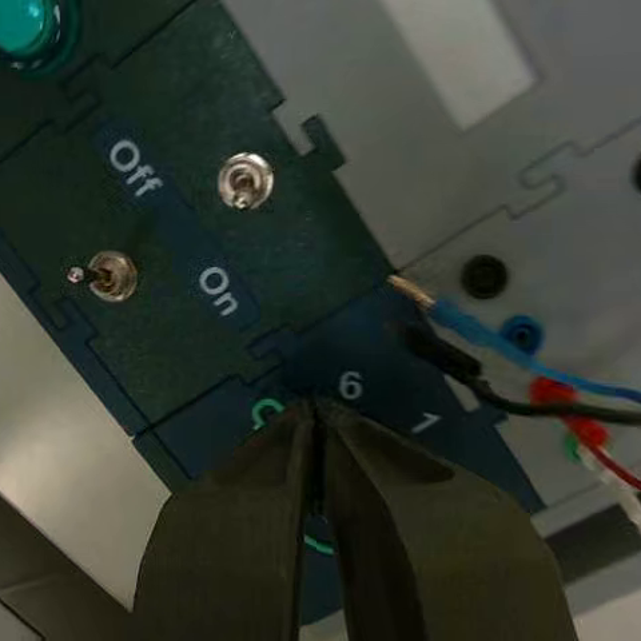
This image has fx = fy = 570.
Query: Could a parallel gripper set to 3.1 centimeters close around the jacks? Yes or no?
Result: Yes
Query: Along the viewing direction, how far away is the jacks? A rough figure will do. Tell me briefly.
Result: Looks like 17 centimeters.
